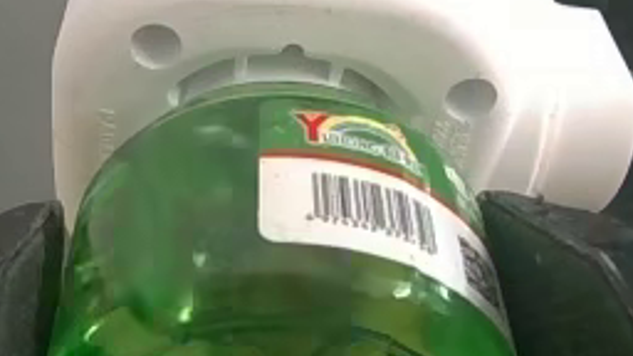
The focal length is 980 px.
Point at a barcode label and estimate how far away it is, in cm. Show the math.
Position in the image: (344, 199)
Edges: (313, 189), (433, 228)
Size in the image = sqrt((433 - 313)**2 + (228 - 189)**2) = 126 px
Real size ~ 1.1 cm
Depth = focal length * real size / size in the image = 980 * 1.1 / 126 = 8.6 cm
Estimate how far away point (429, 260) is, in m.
0.080
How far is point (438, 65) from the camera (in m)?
0.109
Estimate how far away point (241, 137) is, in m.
0.087
